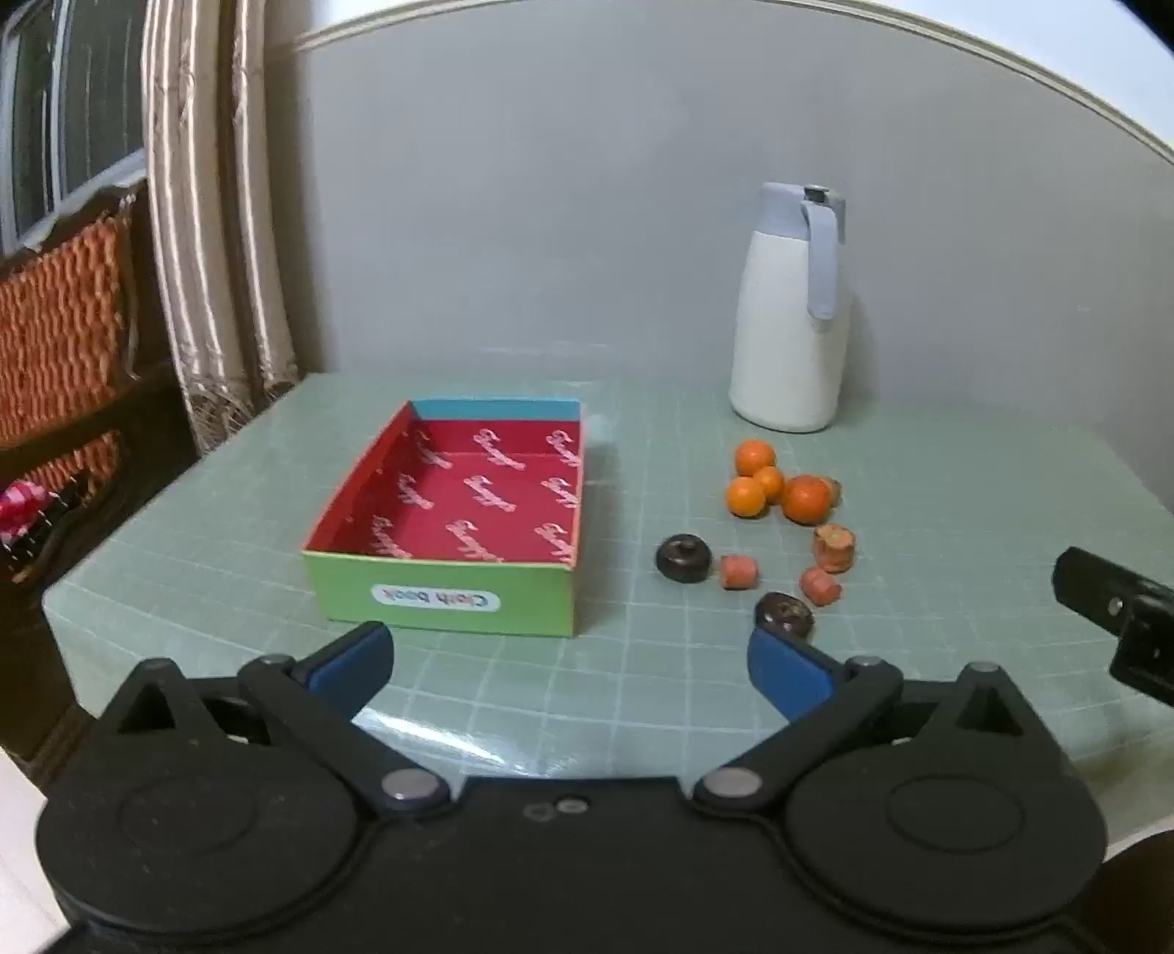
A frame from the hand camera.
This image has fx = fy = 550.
* **grip width for the dark round fruit located at (682, 558) (inches):** 1.4
* **est. distance the dark round fruit located at (682, 558) to the grey lid located at (780, 216) (inches):** 13.0
* **proximity winner the grey lid located at (780, 216) vs the dark round fruit located at (682, 558):** dark round fruit
